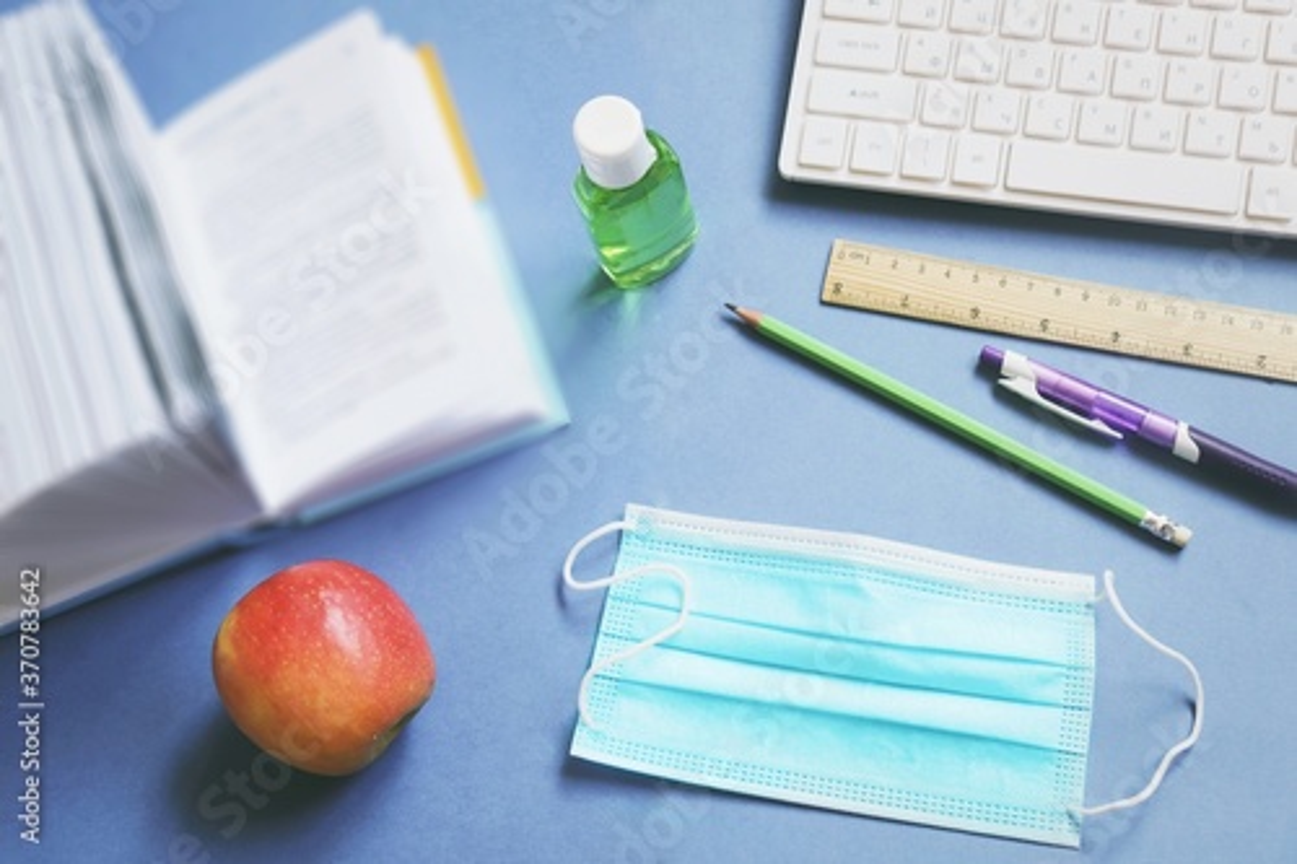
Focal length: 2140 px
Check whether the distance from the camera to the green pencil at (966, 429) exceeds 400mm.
Yes

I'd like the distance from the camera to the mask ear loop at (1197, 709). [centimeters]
72.4

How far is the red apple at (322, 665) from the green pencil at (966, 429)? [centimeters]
23.7

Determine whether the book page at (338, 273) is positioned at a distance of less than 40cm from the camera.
No

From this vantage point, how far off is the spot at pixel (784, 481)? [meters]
0.762

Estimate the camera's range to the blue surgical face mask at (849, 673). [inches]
29.2

